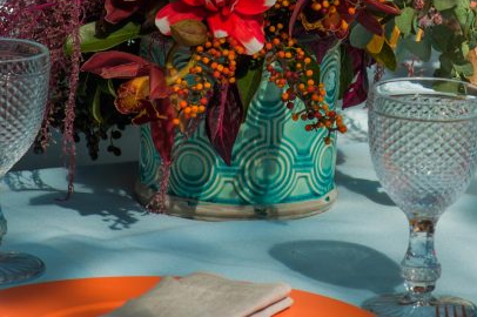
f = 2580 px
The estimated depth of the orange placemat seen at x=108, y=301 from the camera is 1.65 m.
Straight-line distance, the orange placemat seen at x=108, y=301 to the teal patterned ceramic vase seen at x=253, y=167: 0.18 m.
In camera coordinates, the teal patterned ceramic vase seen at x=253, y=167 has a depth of 1.79 m.
